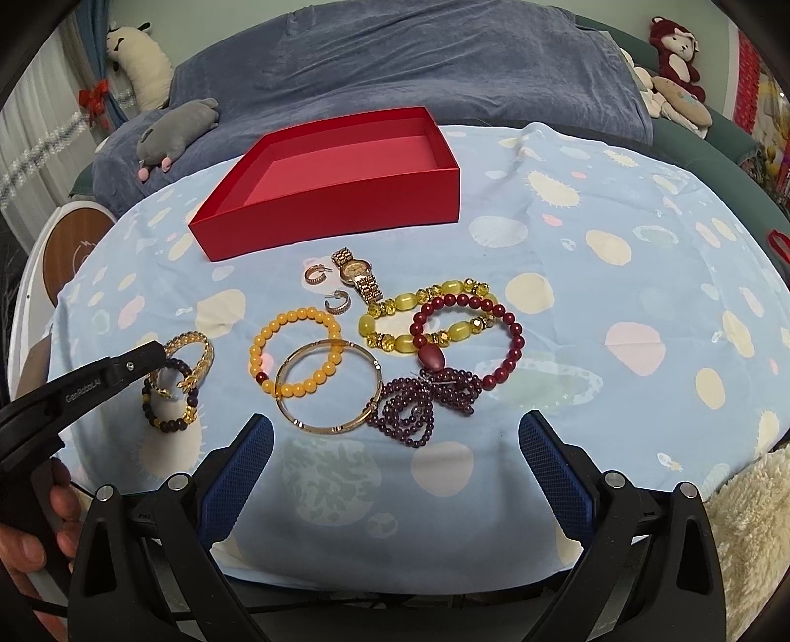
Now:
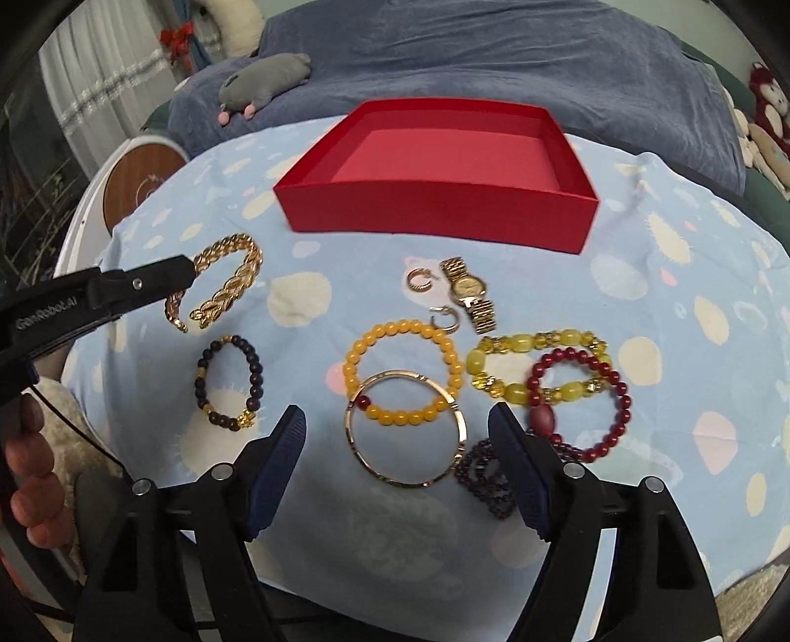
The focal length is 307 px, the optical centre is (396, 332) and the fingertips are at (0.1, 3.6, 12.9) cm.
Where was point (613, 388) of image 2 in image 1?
[501, 320]
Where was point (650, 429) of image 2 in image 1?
[553, 348]
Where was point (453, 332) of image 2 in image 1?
[345, 308]
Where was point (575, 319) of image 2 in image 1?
[456, 273]
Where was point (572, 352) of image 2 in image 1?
[451, 297]
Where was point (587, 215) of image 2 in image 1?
[454, 183]
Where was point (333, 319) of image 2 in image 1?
[248, 320]
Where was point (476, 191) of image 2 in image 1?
[355, 188]
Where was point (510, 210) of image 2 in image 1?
[382, 198]
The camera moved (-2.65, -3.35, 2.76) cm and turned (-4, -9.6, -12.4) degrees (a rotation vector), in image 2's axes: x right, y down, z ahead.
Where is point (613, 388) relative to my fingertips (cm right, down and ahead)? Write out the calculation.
Match in image 1: (501, 320)
Lens distortion: too large to triangulate
Depth ≈ 13.9 cm
Right of the camera ≈ 12.2 cm
Down from the camera ≈ 3.2 cm
From the fingertips = (right, down, depth) − fingertips = (12.2, 3.2, 13.9) − (0.1, 3.6, 12.9) = (12.1, -0.4, 1.0) cm
Between the fingers? no
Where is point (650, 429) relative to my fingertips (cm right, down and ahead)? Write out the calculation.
Match in image 1: (553, 348)
Lens distortion: too large to triangulate
Depth ≈ 12.1 cm
Right of the camera ≈ 14.2 cm
Down from the camera ≈ 5.4 cm
From the fingertips = (right, down, depth) − fingertips = (14.2, 5.4, 12.1) − (0.1, 3.6, 12.9) = (14.1, 1.8, -0.8) cm
Between the fingers? no
